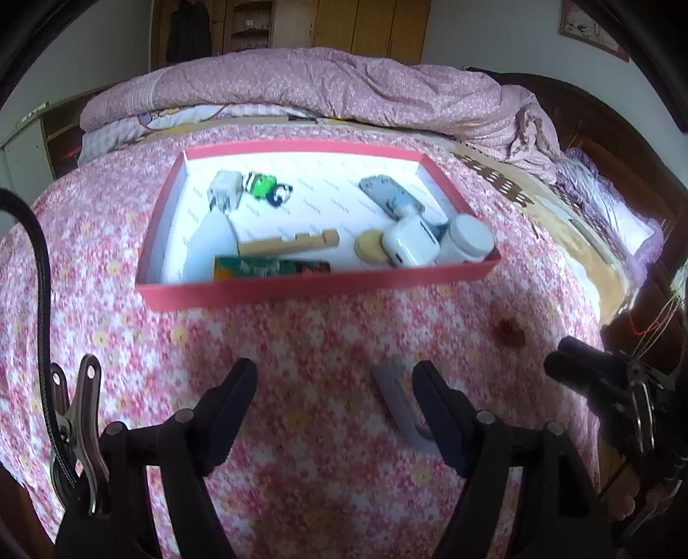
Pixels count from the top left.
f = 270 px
Q: From where the camera sits, does the spot at (404,177) lie nearer than the red tray at (318,286)?
A: no
Q: How far away from the viewer does the floral bedspread at (300,344) sit? (in centimeters) Use a full sentence.
A: The floral bedspread at (300,344) lies at roughly 16 centimeters from the camera.
Q: How far is the grey flat bar at (402,408) from me, looking through this camera? (in centimeters) Use a full sentence.
A: From the viewpoint of this photo, the grey flat bar at (402,408) is 15 centimeters away.
Q: does the spot at (293,162) sit closer to the lens than the spot at (293,100) does
A: yes
Q: How far from the floral bedspread at (300,344) is the red tray at (318,286)? (in centimeters) Use a full sentence.
A: The actual distance between the red tray at (318,286) and the floral bedspread at (300,344) is close to 4 centimeters.
Q: Is the spot at (142,415) farther from the camera than the spot at (266,149), or is it the other way around? Use a full sentence.
A: Of the two, the spot at (142,415) and the spot at (266,149), the farther is the spot at (266,149).
